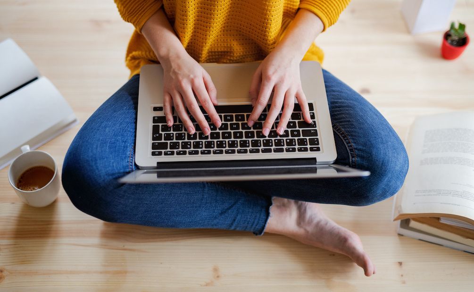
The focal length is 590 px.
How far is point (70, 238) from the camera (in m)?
1.093
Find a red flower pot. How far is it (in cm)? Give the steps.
Location: (452, 49)
Opposite edges: (441, 52), (469, 42)
Apparent size = sqrt((469 - 441)**2 + (52 - 42)**2) = 30 px
Real size ~ 6.4 cm
Distance from the camera = focal length * real size / apparent size = 590 * 6.4 / 30 = 125.9 cm
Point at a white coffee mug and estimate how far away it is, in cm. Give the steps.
Location: (28, 163)
Opposite edges: (21, 146), (46, 205)
Apparent size = sqrt((46 - 21)**2 + (205 - 146)**2) = 64 px
Real size ~ 11.5 cm
Distance from the camera = focal length * real size / apparent size = 590 * 11.5 / 64 = 106.0 cm
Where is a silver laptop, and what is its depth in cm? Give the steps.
Location: (233, 135)
Opposite edges: (137, 133), (332, 135)
Apparent size = sqrt((332 - 137)**2 + (135 - 133)**2) = 195 px
Real size ~ 31.0 cm
Distance from the camera = focal length * real size / apparent size = 590 * 31.0 / 195 = 93.8 cm
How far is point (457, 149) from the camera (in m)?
1.094
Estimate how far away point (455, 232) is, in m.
1.057
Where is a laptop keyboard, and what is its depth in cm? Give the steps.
Location: (233, 134)
Opposite edges: (151, 137), (317, 132)
Apparent size = sqrt((317 - 151)**2 + (137 - 132)**2) = 166 px
Real size ~ 26.5 cm
Distance from the camera = focal length * real size / apparent size = 590 * 26.5 / 166 = 94.2 cm
